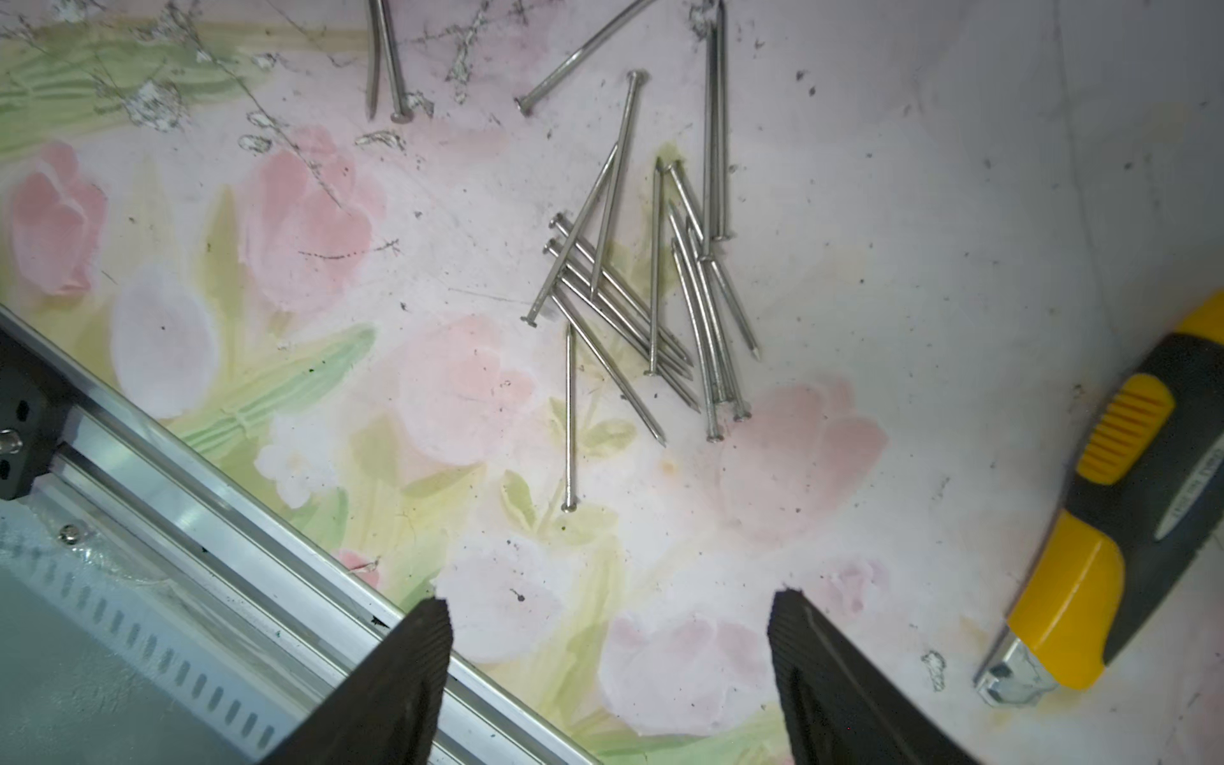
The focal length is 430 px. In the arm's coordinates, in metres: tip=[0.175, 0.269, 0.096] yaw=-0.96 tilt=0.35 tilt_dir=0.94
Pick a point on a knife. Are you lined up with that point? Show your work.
Knife: at (1098, 522)
Spot straight below the gripper: (632, 473)
Gap right in the picture ≈ 0.157 m
Gap up in the picture ≈ -0.001 m
Picture right, in the arm's axes = (cos(yaw), sin(yaw)) = (cos(-0.96), sin(-0.96)) = (0.574, -0.819)
Picture up, in the arm's axes = (-sin(yaw), cos(yaw)) = (0.819, 0.574)
Move = gap right * picture right + gap up * picture up = 0.157 * (0.574, -0.819) + (-0.001) * (0.819, 0.574) = (0.089, -0.129) m
Target = tip + move = (0.175, 0.269) + (0.089, -0.129) = (0.264, 0.140) m
Distance to move = sqrt(0.089^2 + (-0.129)^2) = 0.157 m
Lined up (within 0.02 m)? 0.157 >= 0.02, so no
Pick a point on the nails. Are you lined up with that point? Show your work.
Nails: at (634, 301)
Spot straight below the gripper: (632, 473)
Gap right in the picture ≈ -0.001 m
Gap up in the picture ≈ 0.067 m
Picture right, in the arm's axes = (cos(yaw), sin(yaw)) = (cos(-0.96), sin(-0.96)) = (0.574, -0.819)
Picture up, in the arm's axes = (-sin(yaw), cos(yaw)) = (0.819, 0.574)
Move = gap right * picture right + gap up * picture up = -0.001 * (0.574, -0.819) + 0.067 * (0.819, 0.574) = (0.054, 0.039) m
Target = tip + move = (0.175, 0.269) + (0.054, 0.039) = (0.229, 0.308) m
Distance to move = sqrt(0.054^2 + 0.039^2) = 0.067 m
Lined up (within 0.02 m)? 0.067 >= 0.02, so no
